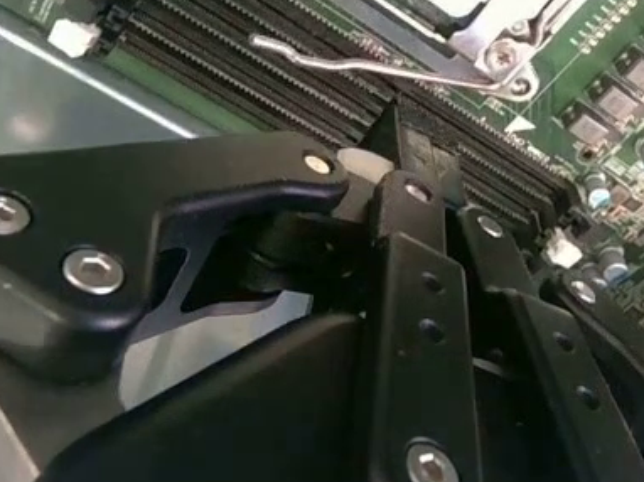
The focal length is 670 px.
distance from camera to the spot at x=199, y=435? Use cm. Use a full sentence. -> The distance from the camera to the spot at x=199, y=435 is 6.8 cm.
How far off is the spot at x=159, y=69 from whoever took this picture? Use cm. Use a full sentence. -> The camera sees the spot at x=159, y=69 at a depth of 18.7 cm.
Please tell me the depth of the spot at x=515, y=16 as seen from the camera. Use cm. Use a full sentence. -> The camera's distance to the spot at x=515, y=16 comes out to 16.2 cm.
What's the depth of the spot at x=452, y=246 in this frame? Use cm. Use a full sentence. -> The distance between the lens and the spot at x=452, y=246 is 12.4 cm.
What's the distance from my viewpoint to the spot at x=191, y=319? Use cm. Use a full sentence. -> Looking through the camera, the spot at x=191, y=319 is about 11.0 cm away.
